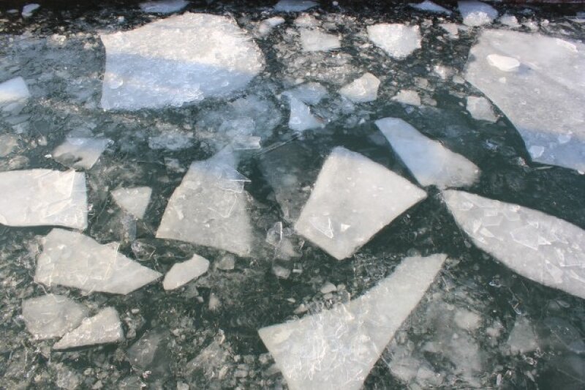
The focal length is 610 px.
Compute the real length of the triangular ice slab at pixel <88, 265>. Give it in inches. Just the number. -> 32.8
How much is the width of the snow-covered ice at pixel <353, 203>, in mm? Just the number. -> 854
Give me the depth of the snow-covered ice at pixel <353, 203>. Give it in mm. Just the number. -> 4604
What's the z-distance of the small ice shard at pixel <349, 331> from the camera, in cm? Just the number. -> 400.9
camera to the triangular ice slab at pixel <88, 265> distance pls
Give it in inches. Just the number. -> 168.2
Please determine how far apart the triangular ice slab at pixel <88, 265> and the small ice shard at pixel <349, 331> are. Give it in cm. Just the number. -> 186.8
